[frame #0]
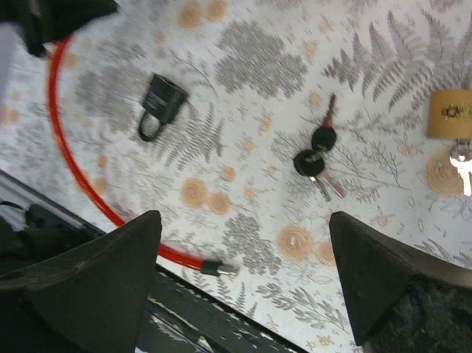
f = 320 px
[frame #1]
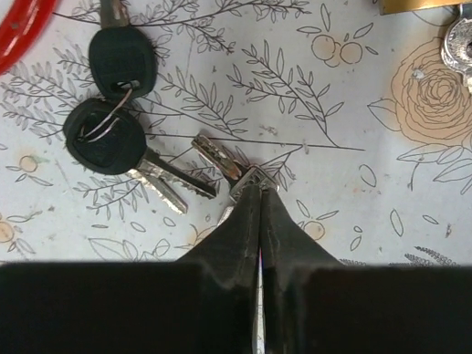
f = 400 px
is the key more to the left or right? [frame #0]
right
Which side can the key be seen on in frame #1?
left
